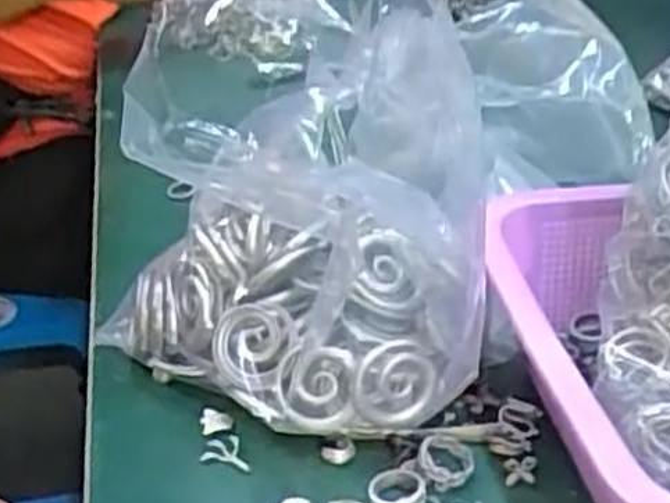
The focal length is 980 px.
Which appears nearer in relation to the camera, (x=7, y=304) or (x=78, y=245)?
(x=78, y=245)

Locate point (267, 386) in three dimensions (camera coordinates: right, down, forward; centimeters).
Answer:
(-2.9, 5.8, 41.5)

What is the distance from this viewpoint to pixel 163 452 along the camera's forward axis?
42.7 centimetres

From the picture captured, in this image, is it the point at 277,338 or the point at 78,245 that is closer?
the point at 277,338

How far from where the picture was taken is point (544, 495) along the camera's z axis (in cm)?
40.7

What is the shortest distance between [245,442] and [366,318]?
0.076m

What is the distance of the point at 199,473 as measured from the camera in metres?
0.412

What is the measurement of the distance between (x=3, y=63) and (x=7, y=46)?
1.5cm

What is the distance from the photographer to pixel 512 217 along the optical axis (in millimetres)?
457

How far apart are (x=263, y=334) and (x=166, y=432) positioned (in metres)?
0.065

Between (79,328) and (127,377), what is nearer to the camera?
(127,377)

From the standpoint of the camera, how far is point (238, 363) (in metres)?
0.417

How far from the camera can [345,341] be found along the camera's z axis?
416 mm

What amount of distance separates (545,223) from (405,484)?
0.480ft

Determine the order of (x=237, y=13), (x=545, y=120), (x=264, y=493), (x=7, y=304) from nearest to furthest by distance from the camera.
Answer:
(x=264, y=493), (x=545, y=120), (x=237, y=13), (x=7, y=304)

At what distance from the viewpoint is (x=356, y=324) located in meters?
0.415

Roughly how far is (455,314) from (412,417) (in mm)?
48

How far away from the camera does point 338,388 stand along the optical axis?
41.3 centimetres

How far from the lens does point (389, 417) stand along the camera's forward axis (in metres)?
0.409

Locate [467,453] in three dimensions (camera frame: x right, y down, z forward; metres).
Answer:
(0.057, 0.087, 0.420)

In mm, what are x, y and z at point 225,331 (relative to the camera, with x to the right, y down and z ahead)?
(-47, 35, 422)

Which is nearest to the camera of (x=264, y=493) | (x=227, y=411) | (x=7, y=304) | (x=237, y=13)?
(x=264, y=493)

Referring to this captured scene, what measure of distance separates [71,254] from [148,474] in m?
0.504
